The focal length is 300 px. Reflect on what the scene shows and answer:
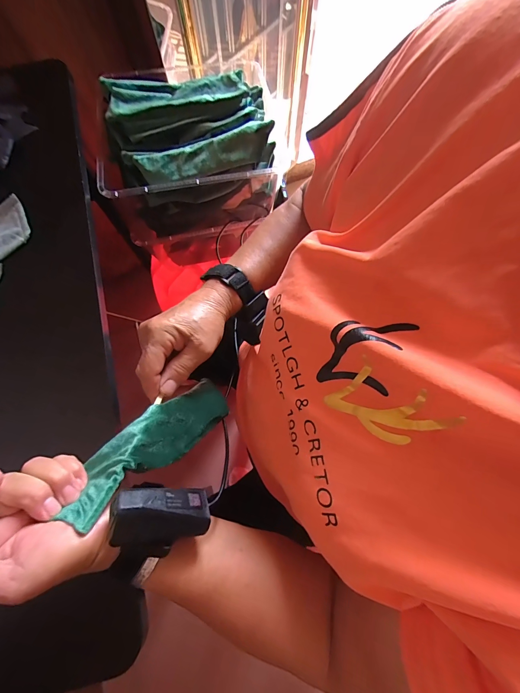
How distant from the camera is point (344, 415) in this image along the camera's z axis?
19.5 centimetres

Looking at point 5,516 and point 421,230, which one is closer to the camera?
point 421,230

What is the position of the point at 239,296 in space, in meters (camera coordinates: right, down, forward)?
(-0.023, -0.056, 0.341)

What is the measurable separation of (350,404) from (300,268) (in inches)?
4.33

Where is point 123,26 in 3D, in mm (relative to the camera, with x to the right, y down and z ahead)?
(-237, -557, 529)

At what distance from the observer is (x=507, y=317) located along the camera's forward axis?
13.9 centimetres

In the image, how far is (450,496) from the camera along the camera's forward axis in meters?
0.15

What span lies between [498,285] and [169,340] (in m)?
0.24

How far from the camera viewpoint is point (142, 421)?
10.71 inches

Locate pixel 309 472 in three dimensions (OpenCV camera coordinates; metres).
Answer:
(0.034, 0.088, 0.213)

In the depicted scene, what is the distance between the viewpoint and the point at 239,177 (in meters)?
0.47

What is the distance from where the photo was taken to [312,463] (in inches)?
8.29

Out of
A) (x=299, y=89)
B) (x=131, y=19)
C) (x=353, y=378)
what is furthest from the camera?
(x=299, y=89)

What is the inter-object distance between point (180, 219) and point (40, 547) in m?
0.51

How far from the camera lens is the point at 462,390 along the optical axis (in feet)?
0.46

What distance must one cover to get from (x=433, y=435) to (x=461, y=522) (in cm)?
4.0

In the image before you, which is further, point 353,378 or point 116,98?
point 116,98

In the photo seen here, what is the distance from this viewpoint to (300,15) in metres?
0.72

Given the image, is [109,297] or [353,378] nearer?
[353,378]

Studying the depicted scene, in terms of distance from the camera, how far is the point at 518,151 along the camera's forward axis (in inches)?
5.15

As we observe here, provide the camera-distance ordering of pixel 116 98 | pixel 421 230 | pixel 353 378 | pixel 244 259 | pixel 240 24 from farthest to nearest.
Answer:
pixel 240 24 → pixel 116 98 → pixel 244 259 → pixel 353 378 → pixel 421 230

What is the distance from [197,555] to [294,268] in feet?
0.79

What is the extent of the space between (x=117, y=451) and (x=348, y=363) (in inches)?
8.27
